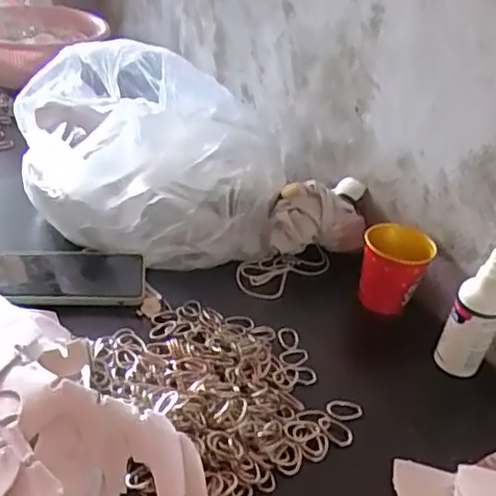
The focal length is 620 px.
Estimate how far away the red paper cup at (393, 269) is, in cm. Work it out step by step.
Edges: (396, 223), (396, 315)
Actual size ≈ 9.6 cm
Apparent size = 315 − 223 = 92 px
Distance from the camera = focal length × actual size / apparent size = 620 × 9.6 / 92 = 64.7 cm
